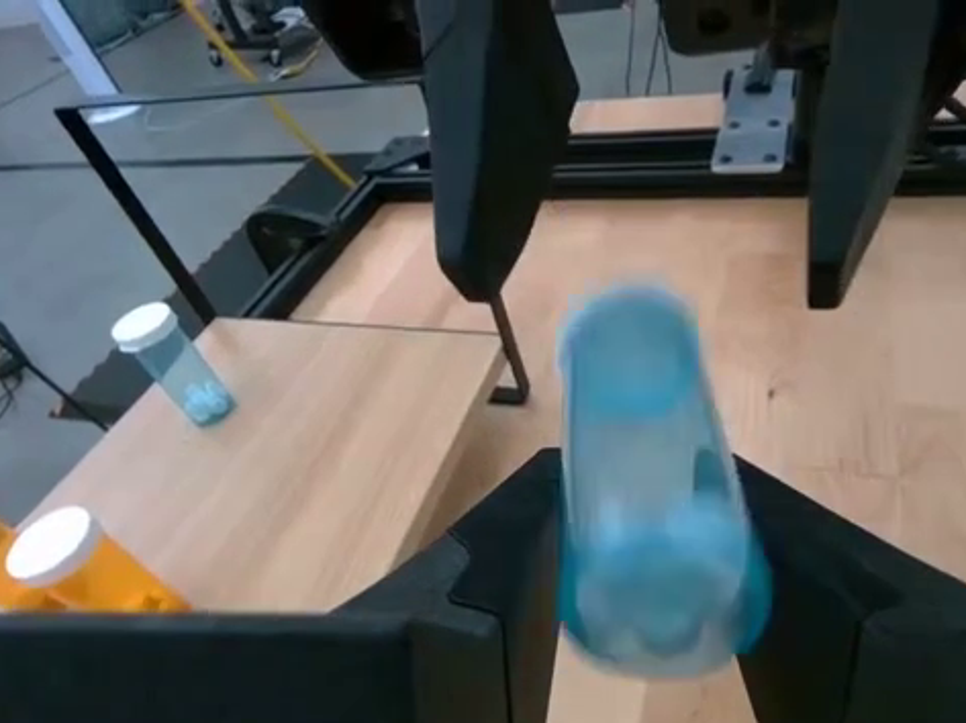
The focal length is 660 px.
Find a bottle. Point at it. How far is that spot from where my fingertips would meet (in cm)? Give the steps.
Where the fingertips would meet: pixel (634, 490), depth ≈ 11.0 cm
Bottle: pixel (148, 333), depth ≈ 29.3 cm
Ahead = object depth - fingertip depth = 29.3 - 11.0 = 18.3 cm
Right of the fingertips ≈ -20.0 cm
Down from the fingertips ≈ -3.7 cm
Total distance = √(ahead² + right² + down²) = √(18.3² + (-20.0)² + (-3.7)²) = 27.4 cm
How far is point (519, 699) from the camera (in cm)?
6.9
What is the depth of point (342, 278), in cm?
49.3
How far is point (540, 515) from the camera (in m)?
0.08
